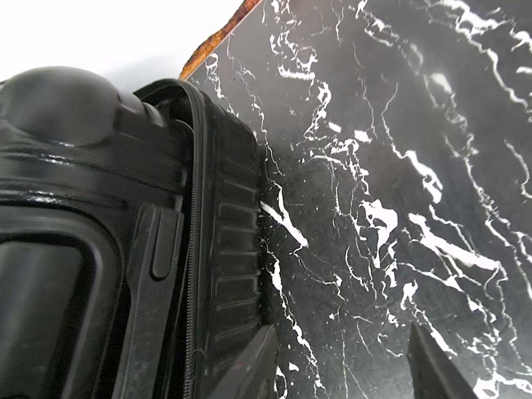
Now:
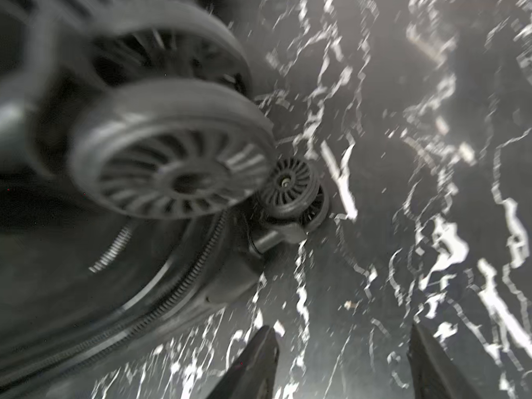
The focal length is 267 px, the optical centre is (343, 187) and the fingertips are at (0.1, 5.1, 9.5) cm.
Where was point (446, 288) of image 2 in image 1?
[395, 254]
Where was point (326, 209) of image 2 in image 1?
[282, 252]
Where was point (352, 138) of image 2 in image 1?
[277, 184]
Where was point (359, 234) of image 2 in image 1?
[315, 254]
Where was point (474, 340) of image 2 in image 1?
[434, 282]
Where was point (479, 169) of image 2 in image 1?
[376, 141]
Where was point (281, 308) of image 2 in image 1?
[288, 349]
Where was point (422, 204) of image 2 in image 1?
[348, 199]
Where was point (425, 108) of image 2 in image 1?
[317, 121]
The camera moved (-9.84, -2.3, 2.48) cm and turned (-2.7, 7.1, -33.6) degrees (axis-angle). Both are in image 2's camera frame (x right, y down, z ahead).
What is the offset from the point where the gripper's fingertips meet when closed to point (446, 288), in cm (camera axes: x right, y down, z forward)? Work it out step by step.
Same point in image 1: (395, 254)
Lens distortion: small
With the camera's turn undone = (395, 254) rotated by (2.7, -7.1, 33.6) degrees = (322, 249)
Shift in x = 322 − 446 = -124 px
Pixels from centre = 322 − 343 = -21 px
Depth = (focal length × move right − pixels from centre × move ahead) ÷ shift = (267 × (-9.84) − (-21) × 2.48) ÷ (-124) = (-2627.28 − (-52.08)) ÷ (-124) = -2575.2 ÷ (-124) = 20.8 cm
Right of the camera ≈ 8.0 cm
Down from the camera ≈ 7.3 cm
Offset = (right, down, depth) − fingertips = (8.0, 7.3, 20.8) − (0.1, 5.1, 9.5) = (7.9, 2.2, 11.3) cm
Is that point where the fingertips would close? no
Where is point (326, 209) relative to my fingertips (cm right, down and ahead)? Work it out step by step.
Same point in image 1: (282, 252)
Lens distortion: small
With the camera's turn undone = (282, 252) rotated by (2.7, -7.1, 33.6) degrees = (225, 186)
Shift in x = 225 − 326 = -101 px
Pixels from centre = 225 − 343 = -118 px
Depth = (focal length × move right − pixels from centre × move ahead) ÷ shift = (267 × (-9.84) − (-118) × 2.48) ÷ (-101) = (-2627.28 − (-292.64)) ÷ (-101) = -2334.64 ÷ (-101) = 23.1 cm
Right of the camera ≈ -1.5 cm
Down from the camera ≈ 1.7 cm
Offset = (right, down, depth) − fingertips = (-1.5, 1.7, 23.1) − (0.1, 5.1, 9.5) = (-1.6, -3.4, 13.6) cm
Is that point where the fingertips would close? no
